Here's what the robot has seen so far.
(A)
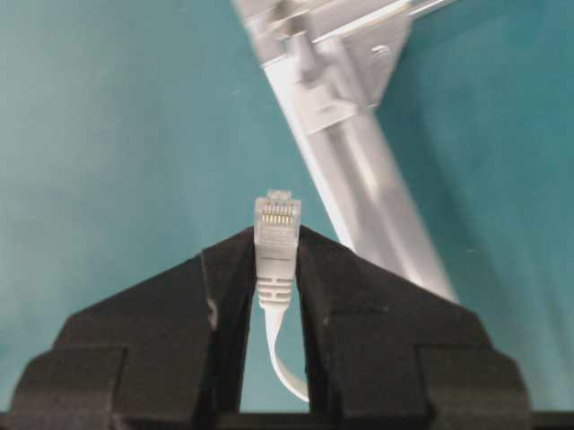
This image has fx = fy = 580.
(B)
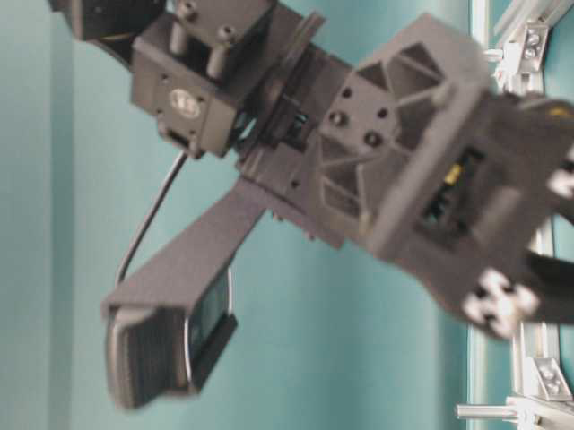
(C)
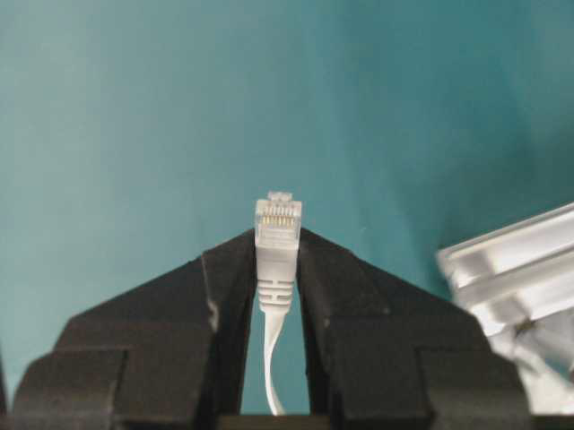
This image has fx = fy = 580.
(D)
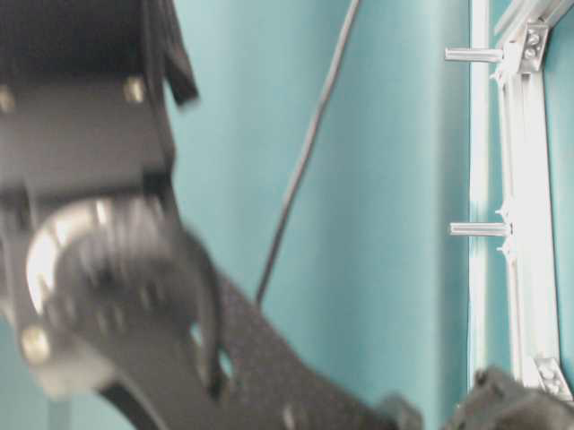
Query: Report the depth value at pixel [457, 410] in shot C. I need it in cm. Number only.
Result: 7.0
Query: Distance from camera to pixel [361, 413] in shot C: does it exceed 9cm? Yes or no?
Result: no
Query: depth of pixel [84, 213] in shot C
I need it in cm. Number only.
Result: 24.2
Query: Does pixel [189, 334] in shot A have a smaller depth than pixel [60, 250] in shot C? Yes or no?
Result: yes
